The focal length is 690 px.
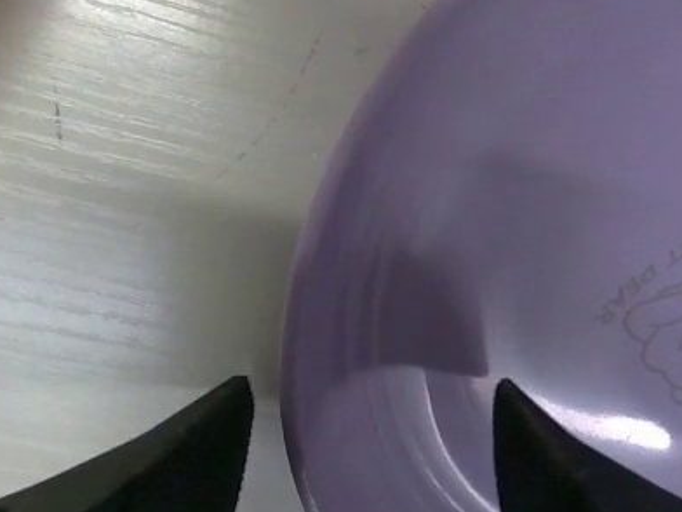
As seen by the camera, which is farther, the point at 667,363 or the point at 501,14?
the point at 667,363

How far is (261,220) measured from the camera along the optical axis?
144 mm

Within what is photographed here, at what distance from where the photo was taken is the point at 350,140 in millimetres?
138

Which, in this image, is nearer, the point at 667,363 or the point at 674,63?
the point at 674,63

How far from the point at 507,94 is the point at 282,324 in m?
0.067

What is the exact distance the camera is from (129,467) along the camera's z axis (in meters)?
0.093

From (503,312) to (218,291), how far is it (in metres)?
0.063

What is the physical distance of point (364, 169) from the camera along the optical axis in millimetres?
139

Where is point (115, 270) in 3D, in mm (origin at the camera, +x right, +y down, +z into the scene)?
(-46, 3, 145)

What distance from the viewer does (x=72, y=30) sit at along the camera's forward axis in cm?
13.1

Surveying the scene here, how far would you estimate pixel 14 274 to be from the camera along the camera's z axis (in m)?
0.144

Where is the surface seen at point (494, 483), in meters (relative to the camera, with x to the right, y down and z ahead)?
(0.039, 0.057, 0.165)

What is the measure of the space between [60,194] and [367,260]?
2.46 inches

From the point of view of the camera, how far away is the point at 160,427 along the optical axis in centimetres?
11.2

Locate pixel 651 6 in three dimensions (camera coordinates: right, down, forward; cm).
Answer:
(6.2, -5.0, 13.5)

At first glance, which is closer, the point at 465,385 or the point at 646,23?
the point at 646,23

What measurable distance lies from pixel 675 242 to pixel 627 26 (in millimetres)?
48

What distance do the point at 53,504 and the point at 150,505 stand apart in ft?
0.041

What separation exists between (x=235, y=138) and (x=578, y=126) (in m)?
0.070

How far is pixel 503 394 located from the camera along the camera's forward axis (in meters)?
0.128

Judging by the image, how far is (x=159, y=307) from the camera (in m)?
0.148
